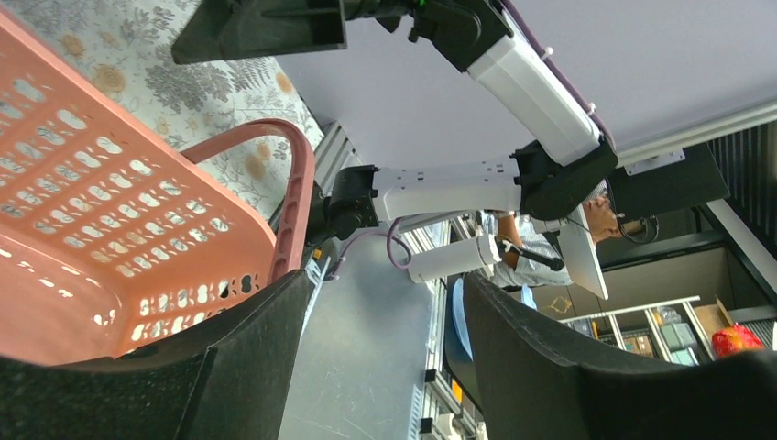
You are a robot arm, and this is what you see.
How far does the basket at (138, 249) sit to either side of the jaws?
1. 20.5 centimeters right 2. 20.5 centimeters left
2
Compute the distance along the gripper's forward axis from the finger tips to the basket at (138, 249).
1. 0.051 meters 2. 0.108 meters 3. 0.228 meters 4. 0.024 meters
2
